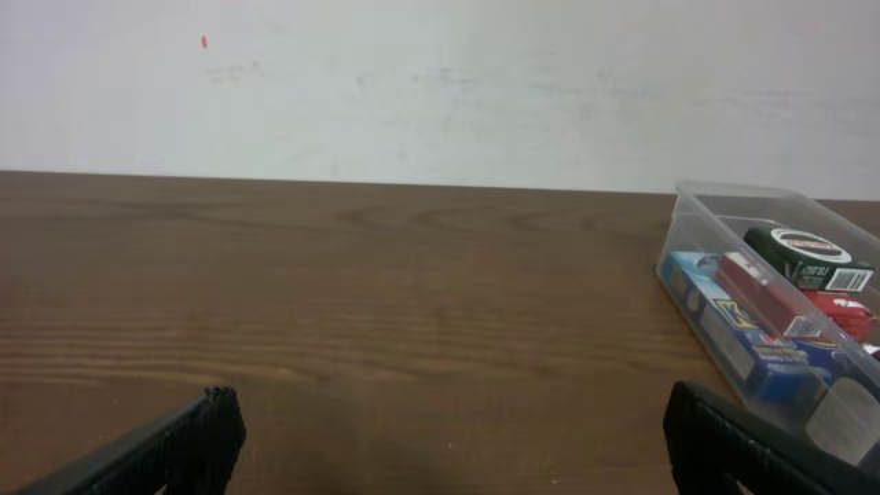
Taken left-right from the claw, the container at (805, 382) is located 25 centimetres to the right.
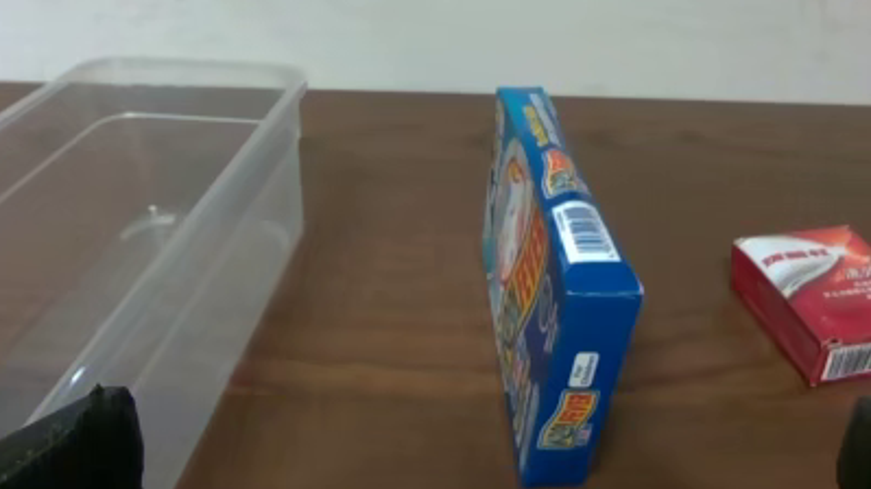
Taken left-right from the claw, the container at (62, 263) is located 23 centimetres to the left.
